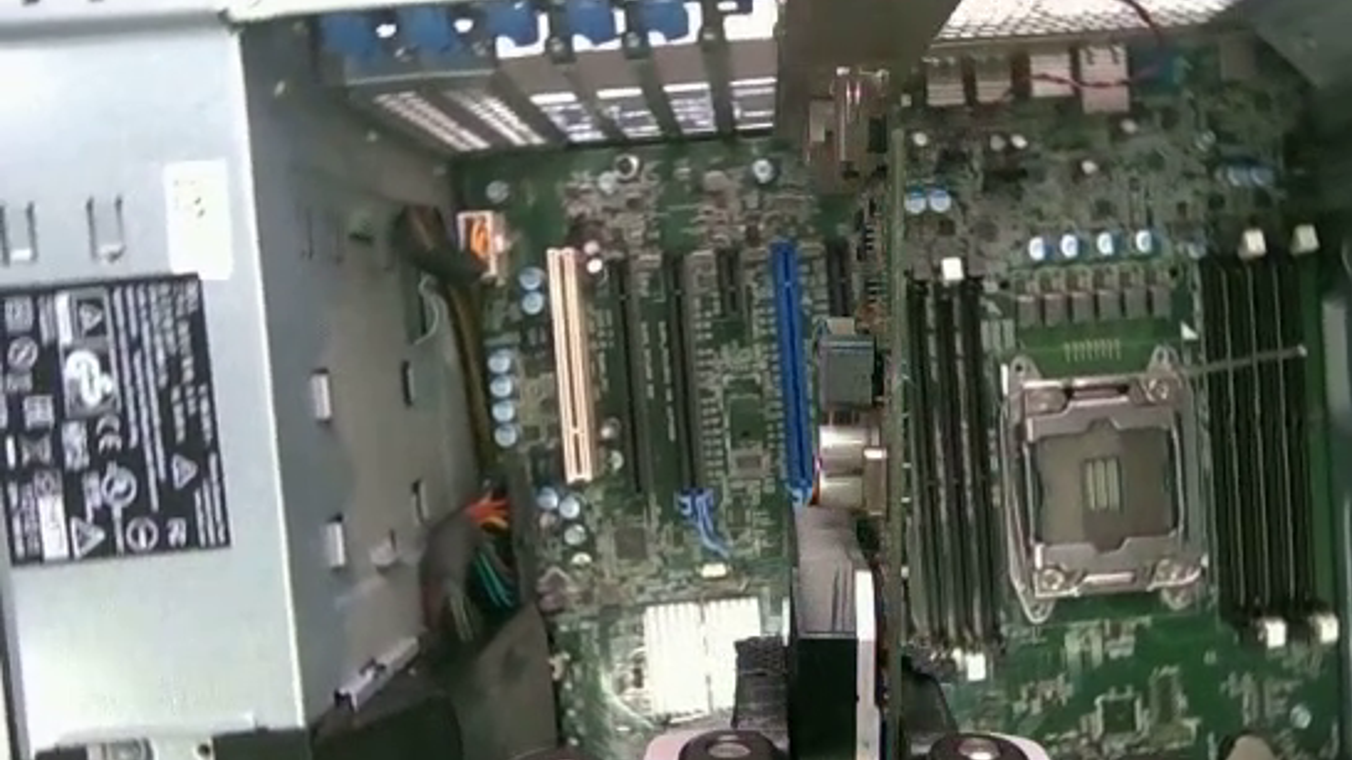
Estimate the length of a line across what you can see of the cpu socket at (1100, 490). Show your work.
Physical span ≈ 8.4 cm
Edge pixels: (1090, 376), (1109, 593)
Apparent span = √((1109 - 1090)² + (593 - 376)²) = 218 px
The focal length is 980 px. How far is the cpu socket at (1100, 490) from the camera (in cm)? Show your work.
Depth = focal length × physical span / apparent span = 980 × 8.4 / 218 = 37.8 cm
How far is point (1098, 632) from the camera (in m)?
0.376
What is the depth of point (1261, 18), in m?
0.315
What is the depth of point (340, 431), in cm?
25.9
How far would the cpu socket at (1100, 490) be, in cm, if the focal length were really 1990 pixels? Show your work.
Depth = focal length × physical span / apparent span = 1990 × 8.4 / 218 = 76.7 cm
